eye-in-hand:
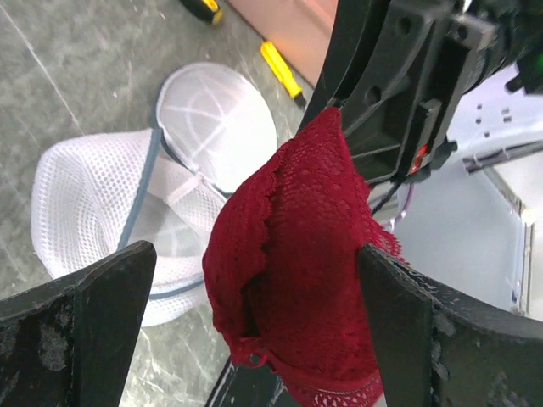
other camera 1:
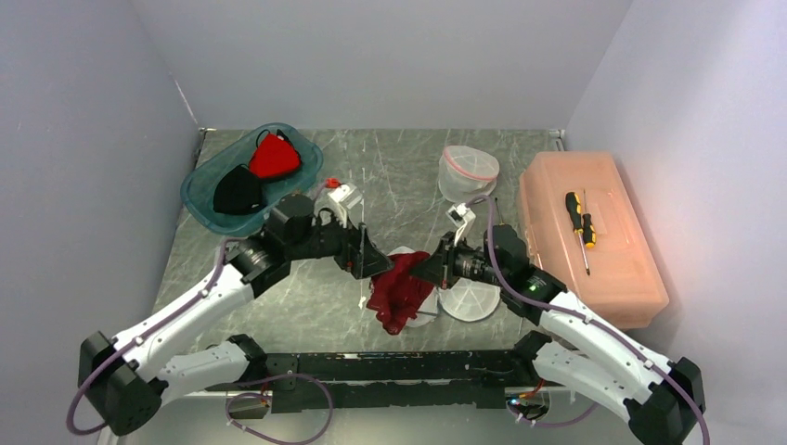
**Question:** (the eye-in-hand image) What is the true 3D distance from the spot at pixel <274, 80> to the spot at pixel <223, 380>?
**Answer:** 38.0cm

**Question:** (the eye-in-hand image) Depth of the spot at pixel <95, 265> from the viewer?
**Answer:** 11.1cm

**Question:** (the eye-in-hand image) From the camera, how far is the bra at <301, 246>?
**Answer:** 15.1cm

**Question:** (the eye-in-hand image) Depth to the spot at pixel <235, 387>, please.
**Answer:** 36.6cm

